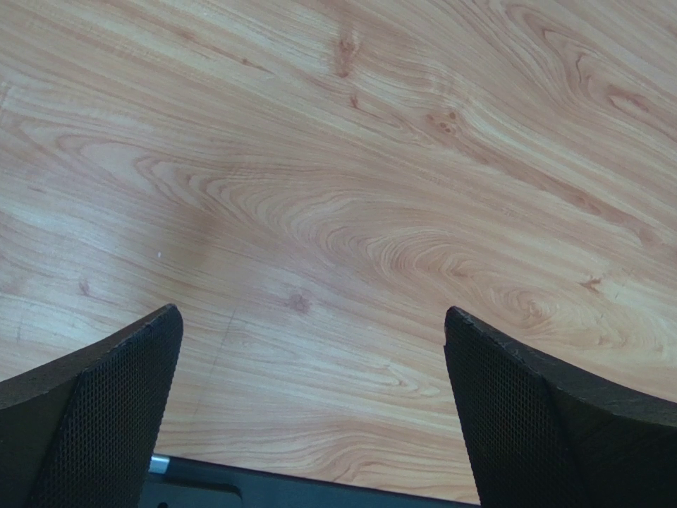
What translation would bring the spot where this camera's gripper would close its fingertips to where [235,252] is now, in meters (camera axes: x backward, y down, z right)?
(-0.140, -0.021, -0.057)

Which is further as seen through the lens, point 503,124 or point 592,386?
point 503,124

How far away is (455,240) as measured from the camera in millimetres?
349

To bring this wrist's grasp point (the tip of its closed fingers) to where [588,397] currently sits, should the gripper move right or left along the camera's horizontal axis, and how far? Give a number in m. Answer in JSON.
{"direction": "right", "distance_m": 0.051}

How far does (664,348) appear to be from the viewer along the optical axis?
0.44 metres

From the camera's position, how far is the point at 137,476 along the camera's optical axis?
0.358ft

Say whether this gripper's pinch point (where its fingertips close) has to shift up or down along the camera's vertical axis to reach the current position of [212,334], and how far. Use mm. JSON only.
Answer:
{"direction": "down", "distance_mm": 31}

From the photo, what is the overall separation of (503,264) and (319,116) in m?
0.18

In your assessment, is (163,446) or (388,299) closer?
(163,446)

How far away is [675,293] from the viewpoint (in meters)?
0.44

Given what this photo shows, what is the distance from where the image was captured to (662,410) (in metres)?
0.07

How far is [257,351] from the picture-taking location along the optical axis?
0.30m

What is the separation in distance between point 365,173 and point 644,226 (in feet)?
0.91

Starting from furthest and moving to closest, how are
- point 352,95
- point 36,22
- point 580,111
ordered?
point 580,111 → point 352,95 → point 36,22

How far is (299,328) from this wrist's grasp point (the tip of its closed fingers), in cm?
16.3

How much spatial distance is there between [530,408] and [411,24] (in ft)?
0.99

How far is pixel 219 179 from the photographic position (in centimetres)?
28.3

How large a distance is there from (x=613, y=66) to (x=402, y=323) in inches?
11.18

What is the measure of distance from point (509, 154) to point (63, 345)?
1.105ft

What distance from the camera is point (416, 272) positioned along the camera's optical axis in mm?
338

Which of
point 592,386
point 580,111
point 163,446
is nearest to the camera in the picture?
point 592,386

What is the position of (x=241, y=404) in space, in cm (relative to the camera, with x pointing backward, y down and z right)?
(-29.7, 9.9, -6.4)

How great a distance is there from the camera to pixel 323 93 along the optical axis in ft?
1.00

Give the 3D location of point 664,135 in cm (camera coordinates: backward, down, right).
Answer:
(-42.2, -10.6, 29.1)

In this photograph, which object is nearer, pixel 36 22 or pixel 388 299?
pixel 36 22

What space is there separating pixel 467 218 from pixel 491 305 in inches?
2.86

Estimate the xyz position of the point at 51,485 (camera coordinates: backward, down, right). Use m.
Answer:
(-0.073, 0.039, -0.048)
